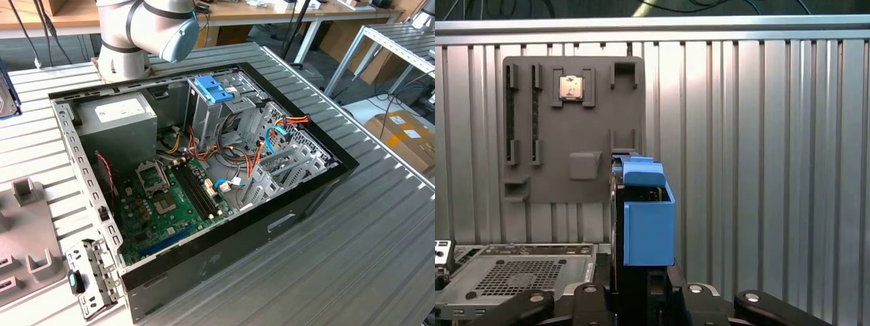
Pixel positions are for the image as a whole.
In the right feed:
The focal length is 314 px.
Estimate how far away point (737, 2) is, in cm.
128.7
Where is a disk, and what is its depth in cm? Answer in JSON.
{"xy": [646, 218], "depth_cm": 11.7}
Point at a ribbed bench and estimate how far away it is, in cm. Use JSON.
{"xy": [761, 151], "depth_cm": 47.1}
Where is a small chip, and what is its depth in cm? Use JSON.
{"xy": [573, 87], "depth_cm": 44.7}
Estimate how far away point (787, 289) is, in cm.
48.0
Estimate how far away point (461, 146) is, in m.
0.468
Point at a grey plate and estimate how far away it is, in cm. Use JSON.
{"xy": [548, 167], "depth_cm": 46.4}
